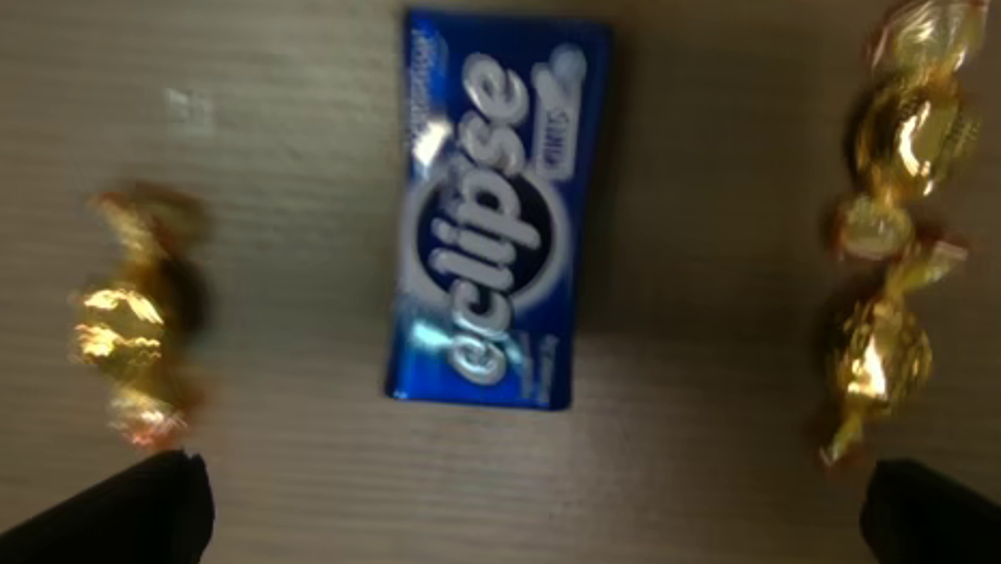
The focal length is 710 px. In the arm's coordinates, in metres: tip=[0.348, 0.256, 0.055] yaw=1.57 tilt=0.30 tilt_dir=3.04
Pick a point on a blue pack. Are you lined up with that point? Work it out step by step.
Blue pack: pixel (500, 235)
Spot straight below the gripper: (542, 358)
Error right in the image: about -0.008 m
Error up in the image: about 0.024 m
Image right, in the arm's axes = (cos(yaw), sin(yaw)) = (cos(1.57), sin(1.57)) = (0.001, 1.000)
Image up, in the arm's axes = (-sin(yaw), cos(yaw)) = (-1.000, 0.001)
Move = error right * image right + error up * image up = -0.008 * (0.001, 1.000) + 0.024 * (-1.000, 0.001) = (-0.024, -0.008) m
Target = tip + move = (0.348, 0.256) + (-0.024, -0.008) = (0.324, 0.248) m
Distance to move = sqrt((-0.024)^2 + (-0.008)^2) = 0.025 m
Lined up (within 0.02 m)? 0.025 >= 0.02, so no
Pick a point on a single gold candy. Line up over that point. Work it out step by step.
Single gold candy: pixel (136, 321)
Spot straight below the gripper: (542, 358)
Error right in the image: about -0.086 m
Error up in the image: about 0.001 m
Image right, in the arm's axes = (cos(yaw), sin(yaw)) = (cos(1.57), sin(1.57)) = (0.001, 1.000)
Image up, in the arm's axes = (-sin(yaw), cos(yaw)) = (-1.000, 0.001)
Move = error right * image right + error up * image up = -0.086 * (0.001, 1.000) + 0.001 * (-1.000, 0.001) = (-0.001, -0.086) m
Target = tip + move = (0.348, 0.256) + (-0.001, -0.086) = (0.347, 0.170) m
Distance to move = sqrt((-0.001)^2 + (-0.086)^2) = 0.086 m
Lined up already (within 0.02 m)? 0.086 >= 0.02, so no
